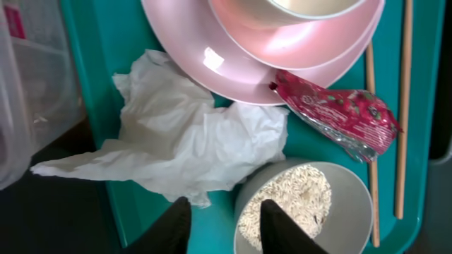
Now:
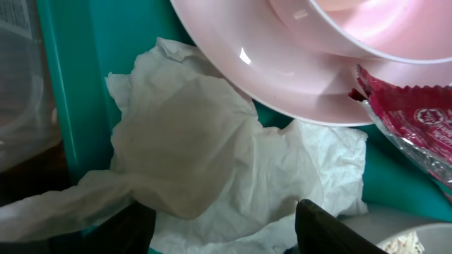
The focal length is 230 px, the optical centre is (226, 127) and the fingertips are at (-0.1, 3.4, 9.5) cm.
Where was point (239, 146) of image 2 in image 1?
[197, 119]
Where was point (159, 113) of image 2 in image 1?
[149, 99]
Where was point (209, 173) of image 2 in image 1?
[180, 135]
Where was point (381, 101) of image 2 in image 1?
[285, 90]
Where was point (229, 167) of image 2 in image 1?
[190, 130]
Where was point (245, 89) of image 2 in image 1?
[203, 83]
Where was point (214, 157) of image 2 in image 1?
[182, 125]
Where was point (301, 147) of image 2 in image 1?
[237, 120]
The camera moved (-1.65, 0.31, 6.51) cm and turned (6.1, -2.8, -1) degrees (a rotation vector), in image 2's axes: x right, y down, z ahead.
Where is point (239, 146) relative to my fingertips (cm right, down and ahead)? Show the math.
In image 1: (197, 119)
Lens distortion: small
Without the rotation = (197, 119) rotated by (-6.1, 2.8, 1) degrees = (208, 143)
Shift in x = 208 − 239 = -31 px
Pixels from centre = 208 − 226 = -18 px
Depth = (focal length × move right − pixels from centre × move ahead) ÷ shift = (230 × (-1.65) − (-18) × 6.51) ÷ (-31) = (-379.5 − (-117.18)) ÷ (-31) = -262.32 ÷ (-31) = 8.5 cm
Right of the camera = (x − centre x) × depth ÷ focal length = (239 − 226) × 8.5 ÷ 230 = 0.5 cm
Down from the camera = (y − centre y) × depth ÷ focal length = (146 − 127) × 8.5 ÷ 230 = 0.7 cm
Offset = (right, down, depth) − fingertips = (0.5, 0.7, 8.5) − (-0.1, 3.4, 9.5) = (0.6, -2.7, -1.0) cm
If I closed now, would that point be between the fingertips? no
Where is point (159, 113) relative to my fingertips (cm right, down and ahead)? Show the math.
In image 1: (149, 99)
Lens distortion: small, but the parallax is too slight for a reliable depth
Depth ≈ 10.0 cm
Right of the camera = (x − centre x) × depth ÷ focal length = (159 − 226) × 10.0 ÷ 230 = -2.9 cm
Down from the camera = (y − centre y) × depth ÷ focal length = (113 − 127) × 10.0 ÷ 230 = -0.6 cm
Offset = (right, down, depth) − fingertips = (-2.9, -0.6, 10.0) − (-0.1, 3.4, 9.5) = (-2.8, -4.0, 0.5) cm
If I closed now, would that point be between the fingertips? no
